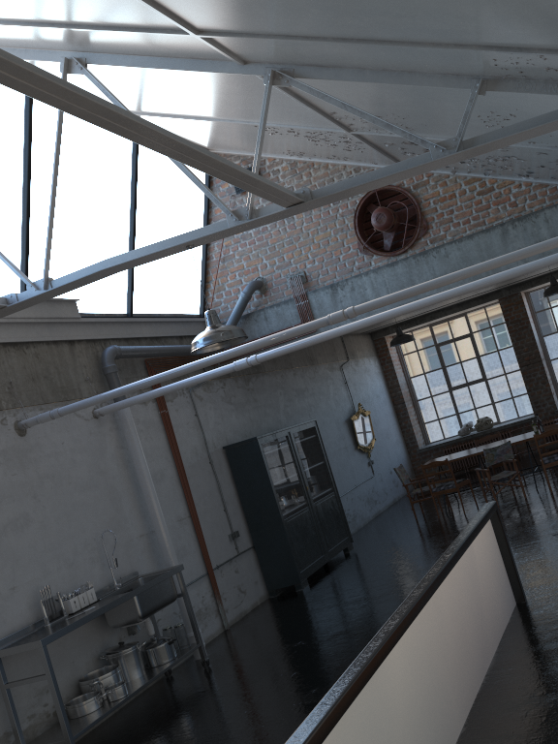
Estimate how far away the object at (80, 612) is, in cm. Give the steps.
Edge pixels: (65, 618), (95, 607)
Physical span: about 30.8 cm
Span in the image = sqrt((95 - 65)^2 + (618 - 607)^2) = 32 px
Focal length: about 860 px
Distance from the camera = focal length * physical span / span in the image = 860 * 30.8 / 32 = 827.8 cm
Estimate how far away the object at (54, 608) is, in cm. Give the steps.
Edge pixels: (44, 586), (53, 621)
Physical span: about 35.3 cm
Span in the image = sqrt((53 - 44)^2 + (621 - 586)^2) = 36 px
Distance from the camera = focal length * physical span / span in the image = 860 * 35.3 / 36 = 843.3 cm
